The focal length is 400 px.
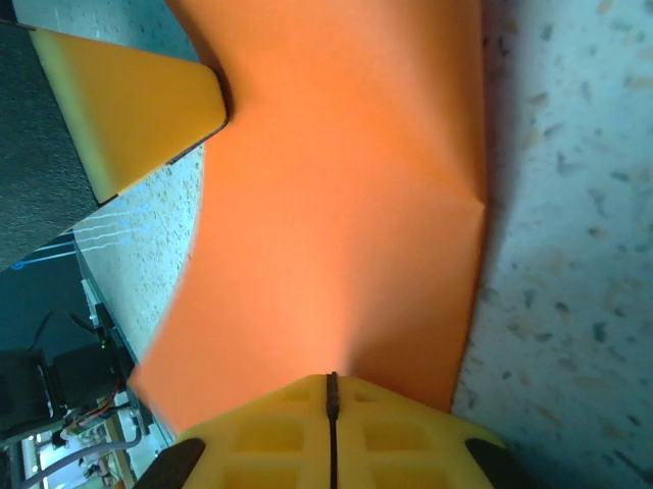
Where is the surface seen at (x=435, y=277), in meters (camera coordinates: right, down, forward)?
(0.018, 0.005, 0.066)

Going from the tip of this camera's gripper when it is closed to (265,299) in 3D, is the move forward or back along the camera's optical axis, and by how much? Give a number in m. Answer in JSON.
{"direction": "forward", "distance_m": 0.027}

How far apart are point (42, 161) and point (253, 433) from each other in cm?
7.0

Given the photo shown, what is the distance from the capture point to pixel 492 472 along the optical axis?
53 mm

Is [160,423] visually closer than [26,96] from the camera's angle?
No

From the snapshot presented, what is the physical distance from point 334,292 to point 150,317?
23.2cm

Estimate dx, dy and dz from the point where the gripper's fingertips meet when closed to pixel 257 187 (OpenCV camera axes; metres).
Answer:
(-0.020, -0.051, 0.014)

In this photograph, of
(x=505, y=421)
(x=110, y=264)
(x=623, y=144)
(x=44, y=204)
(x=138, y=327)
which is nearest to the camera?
(x=623, y=144)

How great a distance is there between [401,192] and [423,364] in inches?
1.24

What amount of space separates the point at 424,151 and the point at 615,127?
2.5cm

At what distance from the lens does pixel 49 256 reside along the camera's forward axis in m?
0.67

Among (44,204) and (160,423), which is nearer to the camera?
(44,204)

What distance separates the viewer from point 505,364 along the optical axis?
2.36 inches

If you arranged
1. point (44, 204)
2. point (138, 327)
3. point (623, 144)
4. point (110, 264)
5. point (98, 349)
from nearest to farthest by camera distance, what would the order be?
point (623, 144) → point (44, 204) → point (138, 327) → point (110, 264) → point (98, 349)

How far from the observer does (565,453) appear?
56 millimetres

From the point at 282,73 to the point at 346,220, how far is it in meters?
0.04

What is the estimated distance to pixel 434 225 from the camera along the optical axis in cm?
6.4

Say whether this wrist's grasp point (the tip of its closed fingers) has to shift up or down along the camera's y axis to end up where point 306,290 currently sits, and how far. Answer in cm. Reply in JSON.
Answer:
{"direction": "up", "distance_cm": 2.4}

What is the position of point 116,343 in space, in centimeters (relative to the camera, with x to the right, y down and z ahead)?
(-24.2, 10.9, 45.5)

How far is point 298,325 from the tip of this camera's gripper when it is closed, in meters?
0.02

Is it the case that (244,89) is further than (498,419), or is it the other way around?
(244,89)

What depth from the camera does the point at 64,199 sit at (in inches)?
3.41

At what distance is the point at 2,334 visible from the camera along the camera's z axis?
0.67 metres

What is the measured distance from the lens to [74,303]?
2.387ft

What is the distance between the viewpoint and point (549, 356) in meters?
0.05

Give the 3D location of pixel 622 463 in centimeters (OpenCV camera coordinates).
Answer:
(3.7, 2.7, 5.0)

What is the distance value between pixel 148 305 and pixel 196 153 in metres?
0.18
